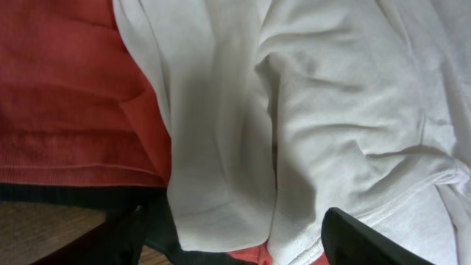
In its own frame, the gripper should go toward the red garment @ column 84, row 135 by 6 cm left and 3 cm up.
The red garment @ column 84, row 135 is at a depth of 10 cm.
